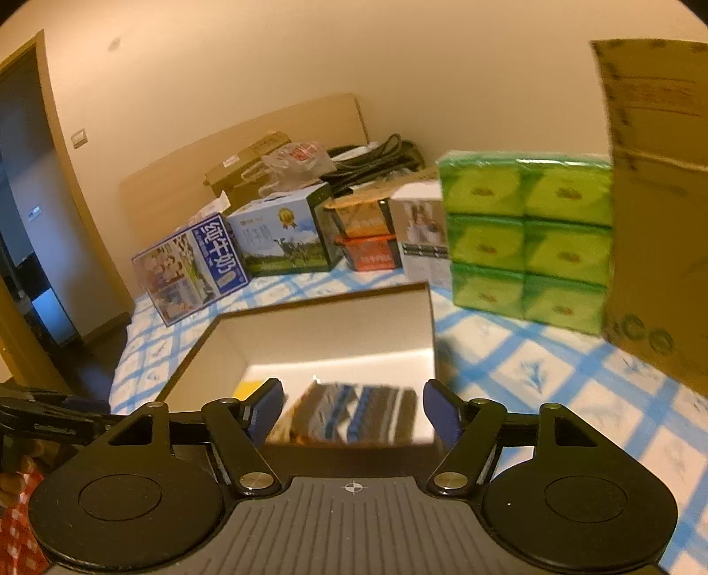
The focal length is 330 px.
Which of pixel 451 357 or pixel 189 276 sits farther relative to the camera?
pixel 189 276

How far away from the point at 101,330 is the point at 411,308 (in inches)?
123.11

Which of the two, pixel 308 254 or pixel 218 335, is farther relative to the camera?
pixel 308 254

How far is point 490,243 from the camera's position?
0.463 metres

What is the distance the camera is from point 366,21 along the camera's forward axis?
3.716 feet

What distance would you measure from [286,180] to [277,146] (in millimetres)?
270

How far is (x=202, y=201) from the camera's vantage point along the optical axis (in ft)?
4.687

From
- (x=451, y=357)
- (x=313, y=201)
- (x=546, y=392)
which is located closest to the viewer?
(x=546, y=392)

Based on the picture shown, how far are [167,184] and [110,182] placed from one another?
337 millimetres

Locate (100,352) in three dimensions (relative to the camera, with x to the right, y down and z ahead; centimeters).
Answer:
(-214.7, 39.7, 217.3)

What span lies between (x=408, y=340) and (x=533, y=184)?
286 mm

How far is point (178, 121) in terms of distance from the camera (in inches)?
50.70

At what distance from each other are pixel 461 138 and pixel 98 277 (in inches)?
114.99

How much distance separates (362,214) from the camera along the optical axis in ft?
2.275

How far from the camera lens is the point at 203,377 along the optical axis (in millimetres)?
456

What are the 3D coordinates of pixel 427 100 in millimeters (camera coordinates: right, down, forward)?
(303, -854, 1164)

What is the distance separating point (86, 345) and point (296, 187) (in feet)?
8.853

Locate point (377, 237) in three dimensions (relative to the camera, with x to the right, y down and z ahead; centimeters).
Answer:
(5.1, -14.9, 71.3)

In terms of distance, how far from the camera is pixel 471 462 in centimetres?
6.3

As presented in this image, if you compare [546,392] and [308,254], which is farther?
[308,254]

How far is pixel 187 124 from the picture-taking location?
1.313 metres

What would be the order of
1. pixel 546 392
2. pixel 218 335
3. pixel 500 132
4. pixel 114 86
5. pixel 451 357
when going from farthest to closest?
pixel 114 86
pixel 500 132
pixel 218 335
pixel 451 357
pixel 546 392

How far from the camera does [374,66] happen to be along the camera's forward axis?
1.305 m
